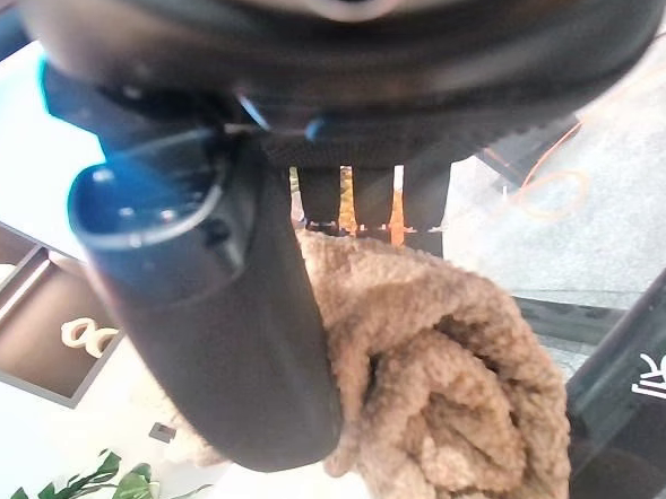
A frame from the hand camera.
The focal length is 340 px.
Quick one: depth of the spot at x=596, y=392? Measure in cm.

approximately 17.5 centimeters

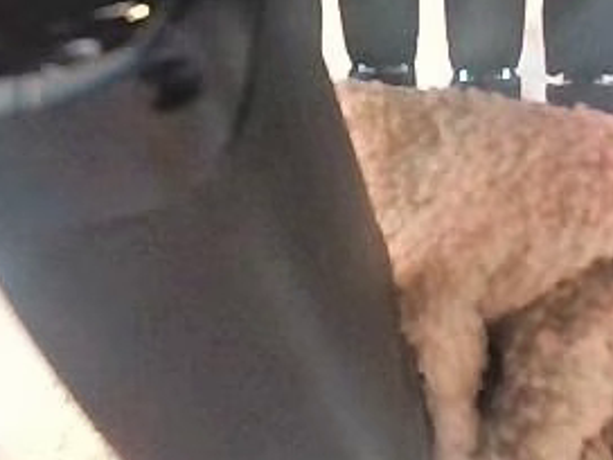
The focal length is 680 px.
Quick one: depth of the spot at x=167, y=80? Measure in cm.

approximately 5.1 centimeters

